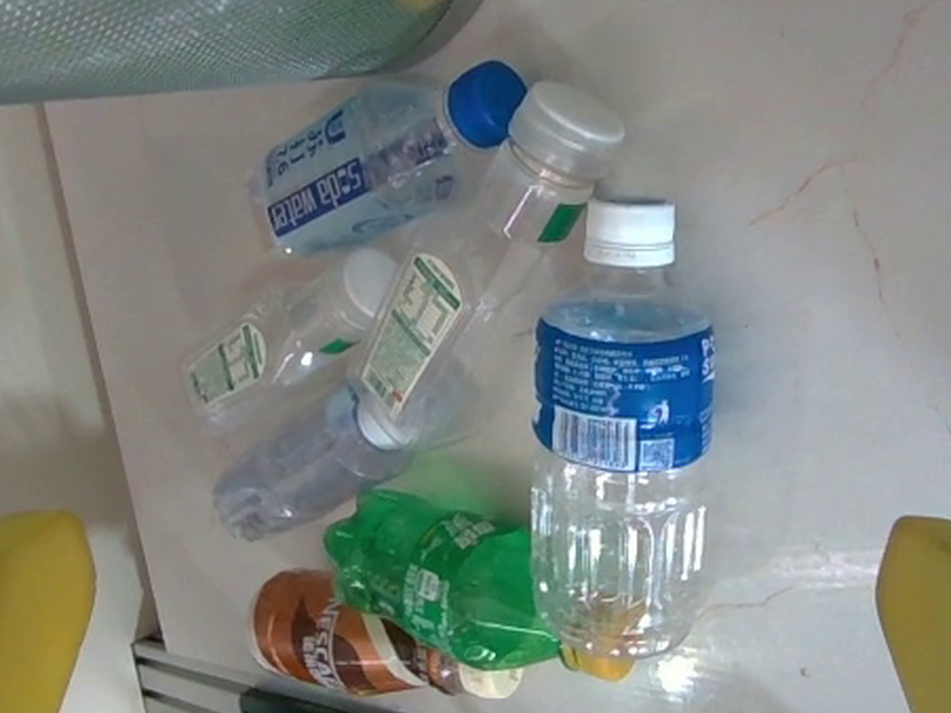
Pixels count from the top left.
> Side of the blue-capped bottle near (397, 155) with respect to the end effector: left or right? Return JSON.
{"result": "left"}
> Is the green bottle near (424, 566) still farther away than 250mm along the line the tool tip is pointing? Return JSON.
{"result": false}
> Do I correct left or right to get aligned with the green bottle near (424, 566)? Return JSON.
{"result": "left"}
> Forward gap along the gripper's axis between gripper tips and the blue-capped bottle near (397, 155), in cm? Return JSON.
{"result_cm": 25.7}
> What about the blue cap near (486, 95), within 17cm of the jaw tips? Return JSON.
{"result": false}
